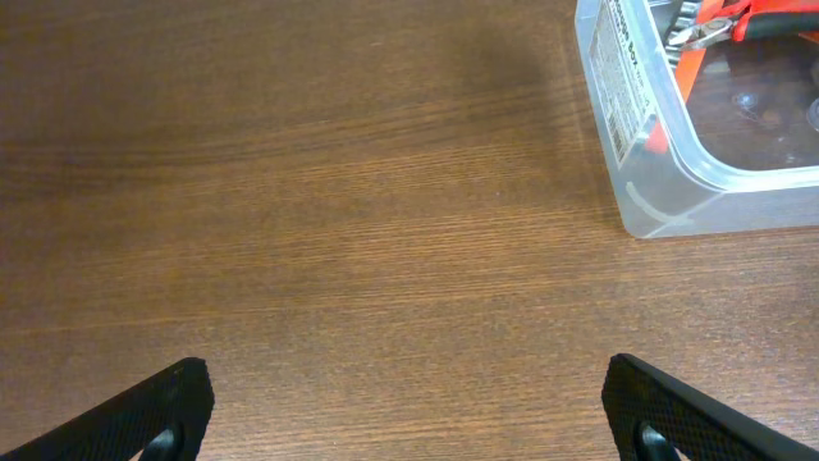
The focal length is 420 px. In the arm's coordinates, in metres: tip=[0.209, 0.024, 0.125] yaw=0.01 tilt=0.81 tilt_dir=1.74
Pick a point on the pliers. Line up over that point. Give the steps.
Pliers: pixel (751, 19)
Spot straight below the gripper: (448, 378)
Gap right in the image ~ 0.170 m
Gap up in the image ~ 0.184 m
Image right, in the arm's axes = (cos(yaw), sin(yaw)) = (cos(0.01), sin(0.01)) = (1.000, 0.010)
Image up, in the arm's axes = (-sin(yaw), cos(yaw)) = (-0.010, 1.000)
Move = gap right * image right + gap up * image up = 0.170 * (1.000, 0.010) + 0.184 * (-0.010, 1.000) = (0.168, 0.186) m
New position = tip + move = (0.209, 0.024) + (0.168, 0.186) = (0.377, 0.210) m
Length of the move = sqrt(0.168**2 + 0.186**2) = 0.251 m
Lined up before moving (within 0.02 m)? 0.251 >= 0.02, so no
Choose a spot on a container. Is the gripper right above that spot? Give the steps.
Container: pixel (683, 185)
Spot straight below the gripper: (448, 378)
Gap right in the image ~ 0.098 m
Gap up in the image ~ 0.072 m
Image right, in the arm's axes = (cos(yaw), sin(yaw)) = (cos(0.01), sin(0.01)) = (1.000, 0.010)
Image up, in the arm's axes = (-sin(yaw), cos(yaw)) = (-0.010, 1.000)
Move = gap right * image right + gap up * image up = 0.098 * (1.000, 0.010) + 0.072 * (-0.010, 1.000) = (0.097, 0.073) m
New position = tip + move = (0.209, 0.024) + (0.097, 0.073) = (0.306, 0.097) m
Length of the move = sqrt(0.097**2 + 0.073**2) = 0.121 m
Lined up (within 0.02 m)? 0.121 >= 0.02, so no
